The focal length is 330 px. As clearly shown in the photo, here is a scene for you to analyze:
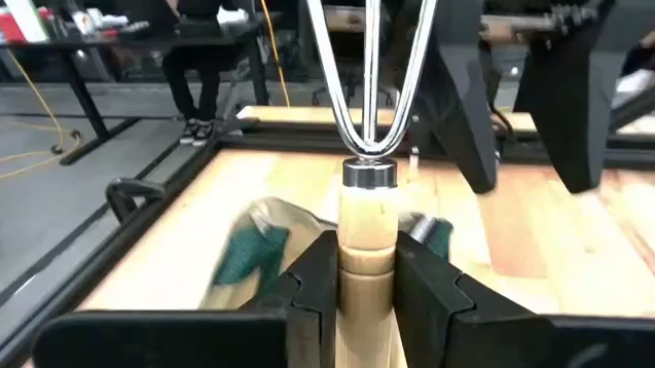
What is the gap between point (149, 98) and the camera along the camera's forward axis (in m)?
3.302

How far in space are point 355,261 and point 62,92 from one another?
4346 mm

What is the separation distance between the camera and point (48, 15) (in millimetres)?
1875

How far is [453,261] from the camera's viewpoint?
0.327 metres

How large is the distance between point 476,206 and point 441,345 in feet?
1.187

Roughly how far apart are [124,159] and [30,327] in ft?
7.758

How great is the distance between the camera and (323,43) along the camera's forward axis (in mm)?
93

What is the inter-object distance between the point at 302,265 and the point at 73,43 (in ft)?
7.712

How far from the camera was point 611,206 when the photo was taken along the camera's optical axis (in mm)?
376

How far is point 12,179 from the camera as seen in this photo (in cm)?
218.9

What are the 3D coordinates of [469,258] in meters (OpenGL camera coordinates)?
(0.141, -0.074, -0.328)

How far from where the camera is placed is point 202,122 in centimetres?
244.8

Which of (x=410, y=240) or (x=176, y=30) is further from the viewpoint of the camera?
(x=176, y=30)

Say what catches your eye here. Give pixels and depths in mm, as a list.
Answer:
- wooden-handled rake (366, 209): 87 mm
- table (199, 41): 1754 mm

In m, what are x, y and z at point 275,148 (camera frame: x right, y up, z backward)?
(-0.083, 0.056, -0.531)

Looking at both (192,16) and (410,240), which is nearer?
(410,240)

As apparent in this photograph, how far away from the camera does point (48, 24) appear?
1.876 m

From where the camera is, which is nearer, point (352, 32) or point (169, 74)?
point (352, 32)
